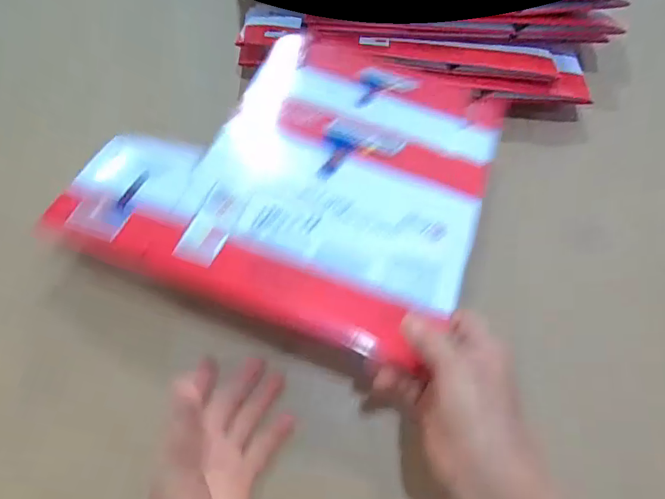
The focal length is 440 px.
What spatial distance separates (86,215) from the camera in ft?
1.166

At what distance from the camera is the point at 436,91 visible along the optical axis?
0.447 m

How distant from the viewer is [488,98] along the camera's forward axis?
44.6cm

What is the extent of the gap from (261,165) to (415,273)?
159 millimetres

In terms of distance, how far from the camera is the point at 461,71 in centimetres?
46.1

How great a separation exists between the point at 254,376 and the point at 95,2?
59.2 centimetres

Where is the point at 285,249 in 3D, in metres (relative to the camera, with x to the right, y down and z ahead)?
(-0.037, 0.000, 0.341)

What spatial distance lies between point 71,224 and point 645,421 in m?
0.500

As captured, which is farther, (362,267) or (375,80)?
(375,80)

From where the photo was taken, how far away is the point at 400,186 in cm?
37.9

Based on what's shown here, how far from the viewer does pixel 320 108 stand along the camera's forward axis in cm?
41.9

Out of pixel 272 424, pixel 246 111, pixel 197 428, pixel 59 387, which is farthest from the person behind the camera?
pixel 59 387

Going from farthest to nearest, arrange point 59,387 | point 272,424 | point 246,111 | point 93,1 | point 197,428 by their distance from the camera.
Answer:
point 93,1
point 59,387
point 246,111
point 272,424
point 197,428

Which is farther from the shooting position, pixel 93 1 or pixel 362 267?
pixel 93 1

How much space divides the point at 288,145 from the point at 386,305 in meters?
0.169

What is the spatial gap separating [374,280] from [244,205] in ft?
0.399

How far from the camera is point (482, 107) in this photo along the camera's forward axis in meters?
0.440

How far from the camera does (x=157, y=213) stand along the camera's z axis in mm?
351

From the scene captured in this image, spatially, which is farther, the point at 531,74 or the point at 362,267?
the point at 531,74

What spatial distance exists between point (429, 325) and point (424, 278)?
0.040m

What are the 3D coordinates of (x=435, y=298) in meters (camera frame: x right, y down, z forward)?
(0.077, 0.037, 0.333)

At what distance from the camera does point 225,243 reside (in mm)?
338

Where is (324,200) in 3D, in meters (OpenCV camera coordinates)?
(-0.007, -0.041, 0.366)
